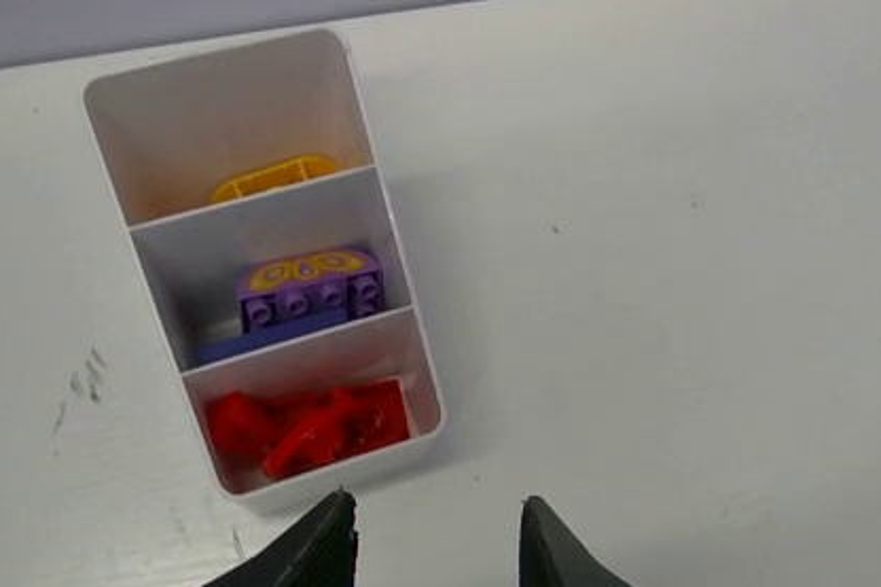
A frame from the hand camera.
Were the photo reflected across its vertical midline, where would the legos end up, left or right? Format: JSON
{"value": "right"}
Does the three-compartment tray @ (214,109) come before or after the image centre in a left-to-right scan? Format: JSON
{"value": "before"}
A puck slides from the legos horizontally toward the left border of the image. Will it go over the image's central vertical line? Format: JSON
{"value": "no"}
